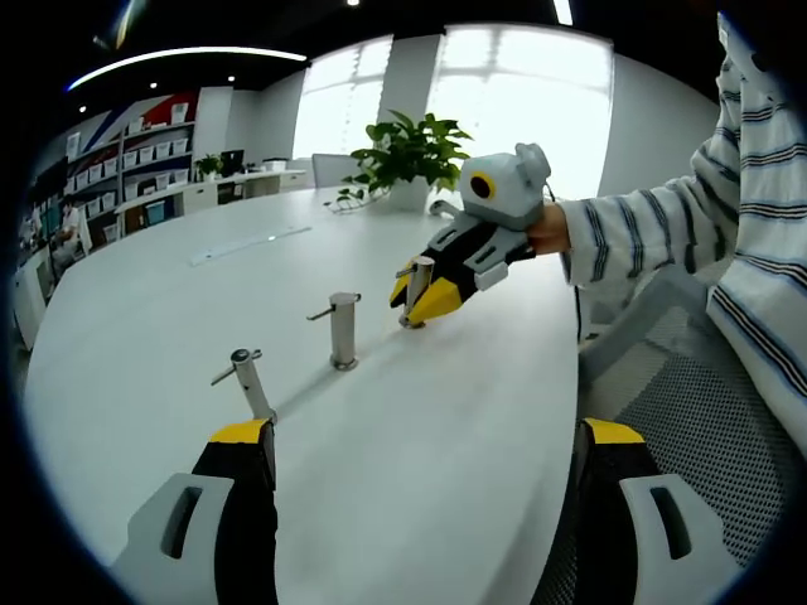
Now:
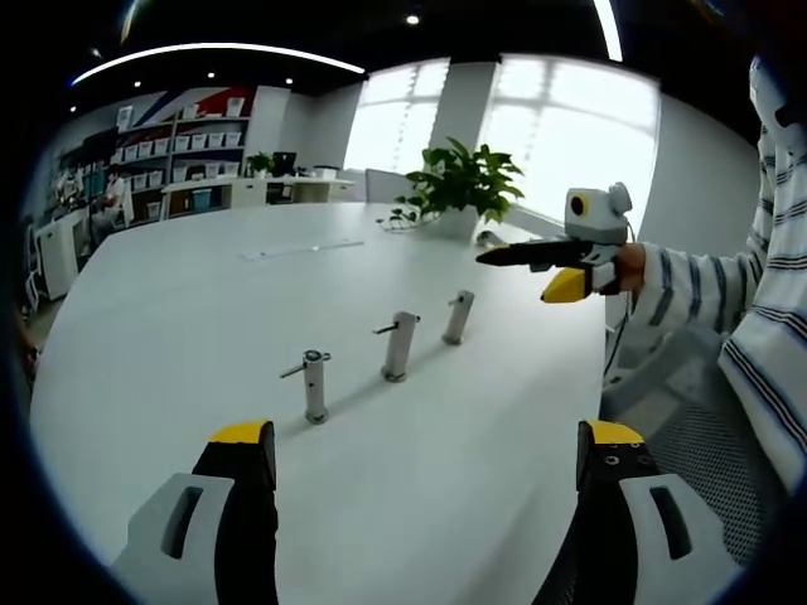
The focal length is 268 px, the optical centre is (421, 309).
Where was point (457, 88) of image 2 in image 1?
[401, 64]
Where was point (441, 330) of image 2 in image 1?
hidden
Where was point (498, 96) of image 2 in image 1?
[444, 68]
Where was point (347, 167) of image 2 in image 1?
[296, 156]
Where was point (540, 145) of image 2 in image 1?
[490, 112]
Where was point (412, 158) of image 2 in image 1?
[360, 138]
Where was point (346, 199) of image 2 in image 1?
[296, 188]
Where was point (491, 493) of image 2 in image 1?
[465, 482]
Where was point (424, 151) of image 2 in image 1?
[368, 127]
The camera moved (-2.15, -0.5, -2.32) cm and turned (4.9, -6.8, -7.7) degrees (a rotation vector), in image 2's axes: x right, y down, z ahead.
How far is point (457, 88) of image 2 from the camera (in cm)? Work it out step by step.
Match in image 1: (401, 64)
Lens distortion: too large to triangulate
Depth ≈ 230.2 cm
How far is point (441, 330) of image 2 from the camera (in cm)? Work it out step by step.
Match in image 1: hidden, so can't triangulate
Depth ≈ 35.0 cm
